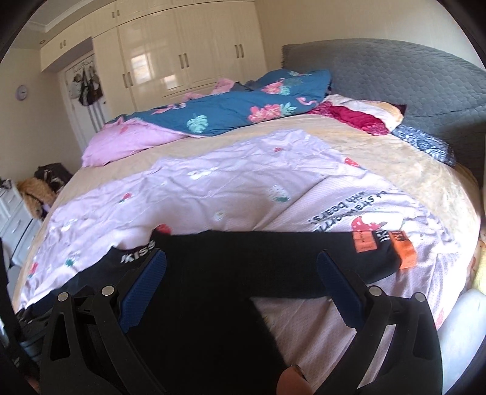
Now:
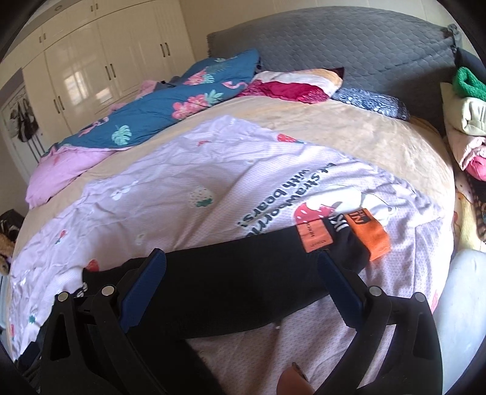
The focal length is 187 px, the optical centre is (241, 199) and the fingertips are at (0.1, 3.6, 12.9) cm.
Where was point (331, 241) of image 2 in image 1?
[376, 248]
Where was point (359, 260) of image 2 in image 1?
[393, 266]
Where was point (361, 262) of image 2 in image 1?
[394, 268]
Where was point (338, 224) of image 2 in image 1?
[382, 237]
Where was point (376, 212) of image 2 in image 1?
[411, 236]
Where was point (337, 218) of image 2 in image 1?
[382, 232]
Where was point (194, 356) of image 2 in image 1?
[259, 314]
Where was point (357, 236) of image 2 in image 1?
[395, 248]
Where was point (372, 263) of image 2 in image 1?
[401, 270]
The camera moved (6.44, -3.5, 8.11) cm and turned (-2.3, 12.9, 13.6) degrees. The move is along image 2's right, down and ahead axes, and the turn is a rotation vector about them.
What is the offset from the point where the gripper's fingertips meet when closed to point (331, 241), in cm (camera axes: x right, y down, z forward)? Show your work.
Same point in image 1: (376, 248)
Lens distortion: large, but it mostly cancels out here
Without the rotation = (376, 248) rotated by (2.3, -12.9, -13.6) degrees = (325, 210)
Disparity in y = 210 - 241 = -31 px
Pixels from centre = 210 - 199 = 11 px
Depth = (focal length * move down - pixels from centre * move ahead) / disparity = (187 * (-3.5) - 11 * 8.11) / (-31) = (-654.5 - 89.21) / (-31) = -743.71 / (-31) = 24.0 cm
Right of the camera ≈ 12.9 cm
Down from the camera ≈ 6.0 cm
Offset = (right, down, depth) - fingertips = (12.9, 6.0, 24.0) - (0.1, 3.6, 12.9) = (12.8, 2.4, 11.1) cm
Between the fingers? no
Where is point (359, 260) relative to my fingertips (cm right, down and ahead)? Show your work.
Same point in image 1: (393, 266)
Lens distortion: too large to triangulate
Depth by eye ≈ 19.6 cm
Right of the camera ≈ 15.2 cm
Down from the camera ≈ 7.9 cm
Offset = (right, down, depth) - fingertips = (15.2, 7.9, 19.6) - (0.1, 3.6, 12.9) = (15.1, 4.3, 6.7) cm
Between the fingers? no
